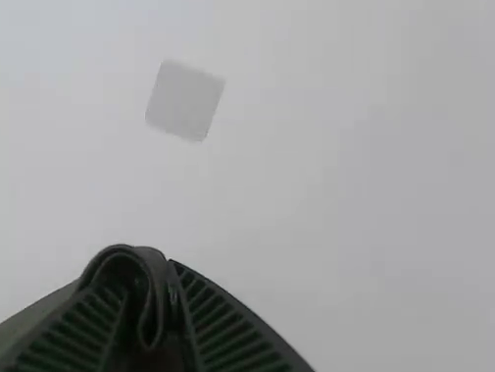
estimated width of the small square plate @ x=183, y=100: 0.06 metres.
